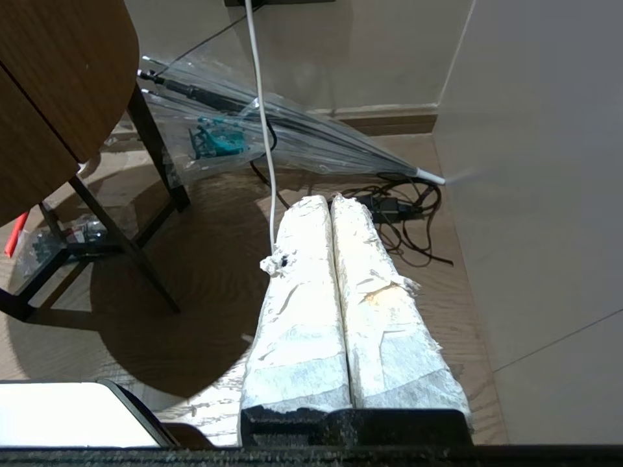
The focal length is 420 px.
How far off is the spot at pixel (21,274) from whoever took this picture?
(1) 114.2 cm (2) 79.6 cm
2
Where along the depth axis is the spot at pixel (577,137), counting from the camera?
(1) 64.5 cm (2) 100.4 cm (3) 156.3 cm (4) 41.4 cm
4
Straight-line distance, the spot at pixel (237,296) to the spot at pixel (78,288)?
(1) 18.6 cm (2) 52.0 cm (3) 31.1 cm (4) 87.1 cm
3
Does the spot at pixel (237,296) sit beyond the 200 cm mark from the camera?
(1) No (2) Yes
1
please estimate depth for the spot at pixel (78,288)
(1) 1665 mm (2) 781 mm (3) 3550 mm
2
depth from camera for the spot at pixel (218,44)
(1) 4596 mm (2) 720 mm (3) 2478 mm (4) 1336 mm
2
